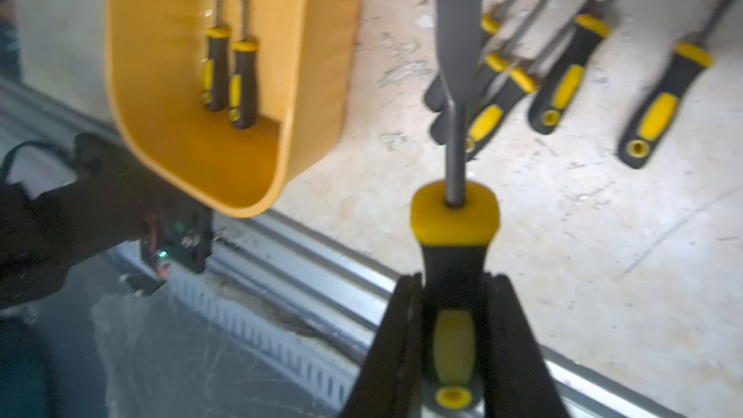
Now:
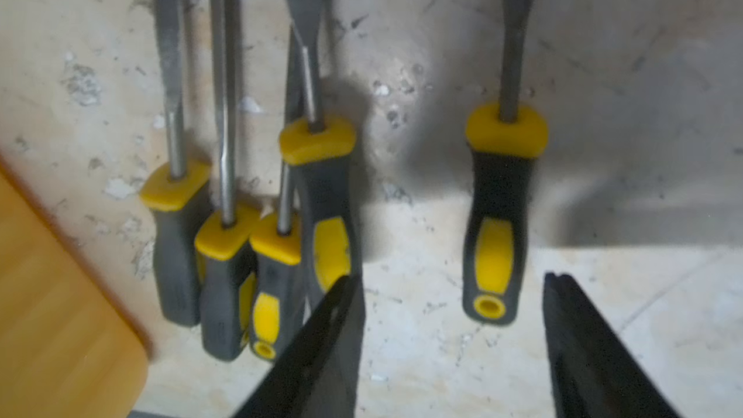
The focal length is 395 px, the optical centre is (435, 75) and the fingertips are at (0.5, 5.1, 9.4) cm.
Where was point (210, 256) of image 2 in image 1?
[488, 67]
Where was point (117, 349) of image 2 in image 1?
[336, 117]
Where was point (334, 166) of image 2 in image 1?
[597, 40]
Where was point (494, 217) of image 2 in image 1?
[669, 92]
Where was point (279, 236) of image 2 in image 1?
[526, 75]
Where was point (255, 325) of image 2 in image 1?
[471, 127]
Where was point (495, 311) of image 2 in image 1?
[640, 152]
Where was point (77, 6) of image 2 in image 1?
out of view
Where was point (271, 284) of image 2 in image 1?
[505, 101]
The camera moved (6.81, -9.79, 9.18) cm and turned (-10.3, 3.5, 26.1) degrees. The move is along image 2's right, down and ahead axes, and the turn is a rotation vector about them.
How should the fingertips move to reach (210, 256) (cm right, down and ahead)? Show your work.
Match in image 1: (488, 67)
Lens distortion: small
With the camera's turn undone = (488, 67) rotated by (10.3, -3.5, -26.1) degrees = (440, -20)
Parallax in y = -20 - 256 = -276 px
Pixels from centre = -20 - 75 = -95 px
Depth = (focal length * move down - pixels from centre * move ahead) / parallax = (395 * (-9.79) - (-95) * 9.18) / (-276) = (-3867.05 - (-872.1)) / (-276) = -2994.95 / (-276) = 10.9 cm
Right of the camera ≈ -6.3 cm
Down from the camera ≈ 4.7 cm
From the fingertips = (right, down, depth) - fingertips = (-6.3, 4.7, 10.9) - (0.5, 5.1, 9.4) = (-6.8, -0.4, 1.5) cm
Between the fingers? no
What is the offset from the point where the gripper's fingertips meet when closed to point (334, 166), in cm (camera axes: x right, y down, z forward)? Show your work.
Match in image 1: (597, 40)
Lens distortion: small
With the camera's turn undone = (597, 40) rotated by (10.3, -3.5, -26.1) degrees = (529, -95)
Parallax in y = -95 - 166 = -261 px
Pixels from centre = -95 - 75 = -170 px
Depth = (focal length * move down - pixels from centre * move ahead) / parallax = (395 * (-9.79) - (-170) * 9.18) / (-261) = (-3867.05 - (-1560.6)) / (-261) = -2306.45 / (-261) = 8.8 cm
Right of the camera = (x - centre x) * depth / focal length = (334 - 435) * 8.8 / 395 = -2.3 cm
Down from the camera = (y - centre y) * depth / focal length = (166 - 75) * 8.8 / 395 = 2.0 cm
From the fingertips = (right, down, depth) - fingertips = (-2.3, 2.0, 8.8) - (0.5, 5.1, 9.4) = (-2.8, -3.1, -0.6) cm
Between the fingers? no
